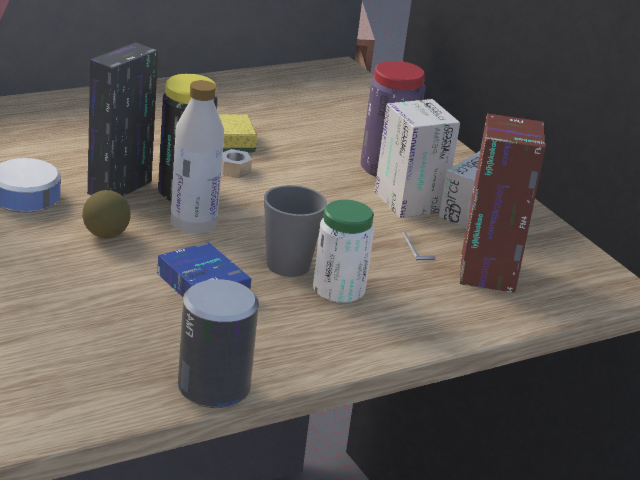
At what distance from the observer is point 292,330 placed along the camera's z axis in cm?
149.4

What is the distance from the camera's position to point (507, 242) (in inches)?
62.26

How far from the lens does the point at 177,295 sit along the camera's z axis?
5.023 feet

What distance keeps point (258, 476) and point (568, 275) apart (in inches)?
42.70

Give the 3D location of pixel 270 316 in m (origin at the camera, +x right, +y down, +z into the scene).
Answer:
(-0.055, 0.085, 1.514)

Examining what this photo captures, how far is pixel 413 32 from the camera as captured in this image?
88.29 inches

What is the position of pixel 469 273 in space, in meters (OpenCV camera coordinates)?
(0.176, 0.039, 1.607)

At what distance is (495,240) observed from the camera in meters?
1.58

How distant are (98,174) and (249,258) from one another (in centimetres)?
22.7

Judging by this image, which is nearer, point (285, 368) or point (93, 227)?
point (285, 368)

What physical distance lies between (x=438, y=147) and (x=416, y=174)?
0.04 metres

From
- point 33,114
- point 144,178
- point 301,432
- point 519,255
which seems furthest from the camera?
point 301,432

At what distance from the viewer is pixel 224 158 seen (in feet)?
5.88

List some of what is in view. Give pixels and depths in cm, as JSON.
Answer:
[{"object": "bottle", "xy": [197, 162], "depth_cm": 160.7}]

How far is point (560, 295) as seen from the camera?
1.62 metres

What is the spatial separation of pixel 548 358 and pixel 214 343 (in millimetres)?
876

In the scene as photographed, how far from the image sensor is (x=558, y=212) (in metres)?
1.99

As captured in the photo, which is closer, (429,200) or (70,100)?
(429,200)
